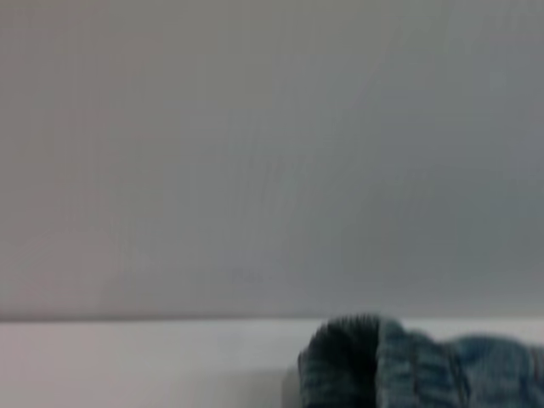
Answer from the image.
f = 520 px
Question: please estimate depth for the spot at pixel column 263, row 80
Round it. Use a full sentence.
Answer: The spot at pixel column 263, row 80 has a depth from the camera of 10 inches.

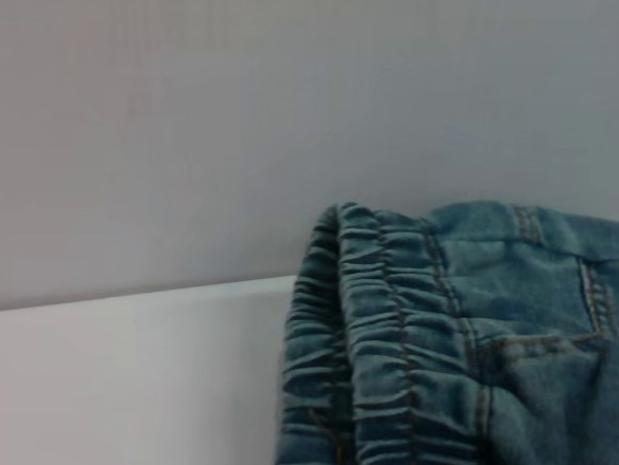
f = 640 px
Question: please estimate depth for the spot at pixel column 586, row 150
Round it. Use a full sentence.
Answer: The spot at pixel column 586, row 150 has a depth from the camera of 11 inches.

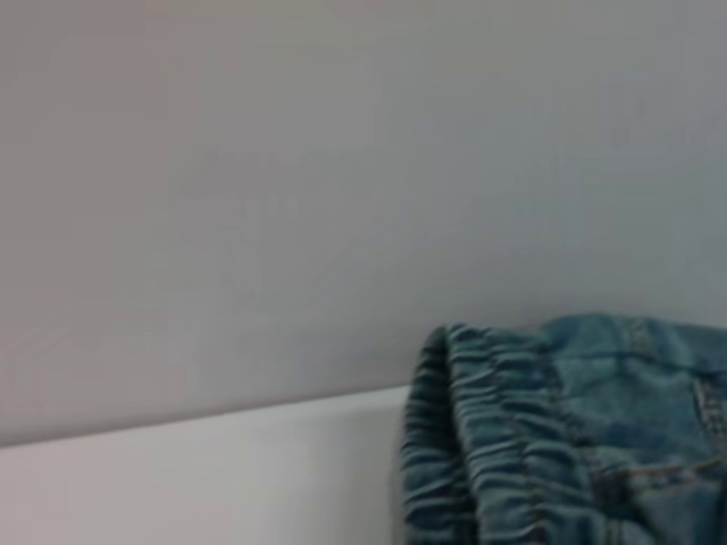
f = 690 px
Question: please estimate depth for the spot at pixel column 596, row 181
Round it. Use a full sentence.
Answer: The spot at pixel column 596, row 181 has a depth from the camera of 11 inches.

